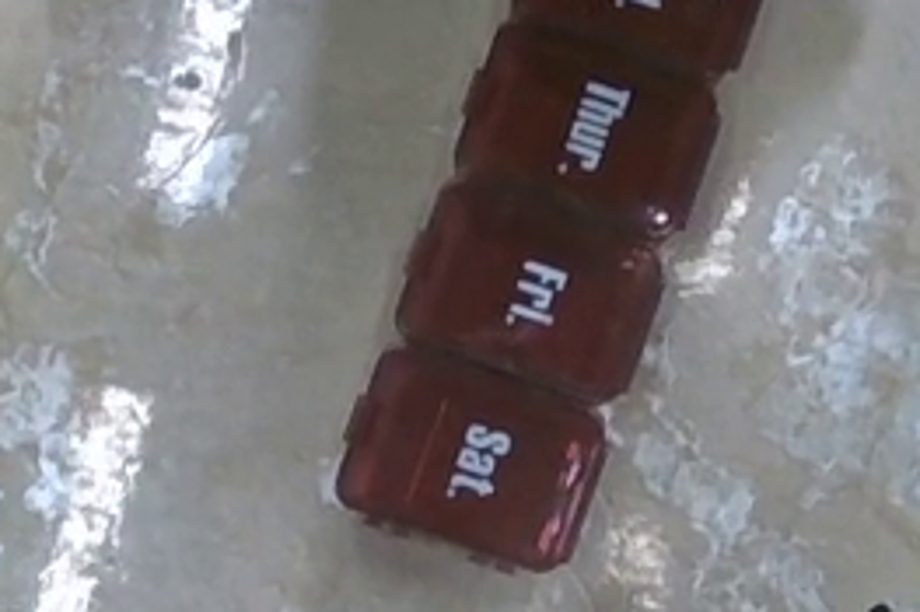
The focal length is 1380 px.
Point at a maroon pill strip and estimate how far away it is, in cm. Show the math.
Location: (589, 124)
Endpoints: (506, 31), (714, 103)
Span in pixels = sqrt((714 - 506)^2 + (103 - 31)^2) = 220 px
True span: about 3.6 cm
Depth = focal length * true span / span in pixels = 1380 * 3.6 / 220 = 22.6 cm
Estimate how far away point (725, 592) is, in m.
0.241
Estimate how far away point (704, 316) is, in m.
0.244
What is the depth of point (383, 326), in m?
0.243
